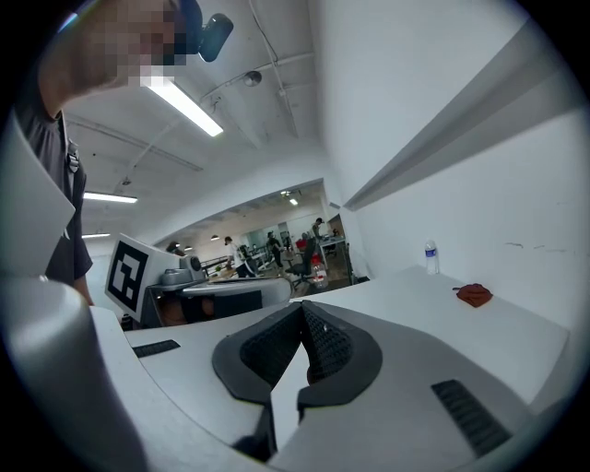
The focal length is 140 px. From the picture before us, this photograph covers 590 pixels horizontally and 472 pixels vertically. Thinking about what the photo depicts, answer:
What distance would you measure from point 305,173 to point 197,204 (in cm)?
244.0

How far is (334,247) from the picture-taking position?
181.20 inches

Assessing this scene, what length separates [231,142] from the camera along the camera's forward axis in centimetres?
226.5

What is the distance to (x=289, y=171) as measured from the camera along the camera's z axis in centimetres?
236.1

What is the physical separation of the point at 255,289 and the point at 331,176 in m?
2.457

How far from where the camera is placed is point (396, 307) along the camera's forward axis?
1.667 feet

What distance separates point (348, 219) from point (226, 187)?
95.32 inches

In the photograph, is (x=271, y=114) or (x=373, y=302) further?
(x=271, y=114)

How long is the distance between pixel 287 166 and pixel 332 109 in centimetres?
136.7

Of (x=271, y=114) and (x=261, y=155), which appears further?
(x=261, y=155)

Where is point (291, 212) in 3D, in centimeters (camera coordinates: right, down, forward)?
(-16.5, -64.5, 416.5)

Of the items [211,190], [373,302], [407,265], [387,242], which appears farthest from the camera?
[211,190]

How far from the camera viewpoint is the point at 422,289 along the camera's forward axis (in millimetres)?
533

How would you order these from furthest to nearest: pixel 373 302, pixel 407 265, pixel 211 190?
pixel 211 190, pixel 407 265, pixel 373 302

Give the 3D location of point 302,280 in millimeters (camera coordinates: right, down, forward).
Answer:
(117, 984, 2831)

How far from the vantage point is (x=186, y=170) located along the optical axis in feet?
8.738

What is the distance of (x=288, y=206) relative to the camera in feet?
13.660

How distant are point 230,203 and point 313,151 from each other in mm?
1869

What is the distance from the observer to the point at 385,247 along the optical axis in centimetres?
130.5

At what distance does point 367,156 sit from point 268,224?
3651mm

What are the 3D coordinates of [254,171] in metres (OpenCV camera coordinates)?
(-0.805, -1.196, 2.459)

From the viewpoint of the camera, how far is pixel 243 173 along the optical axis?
2.495m
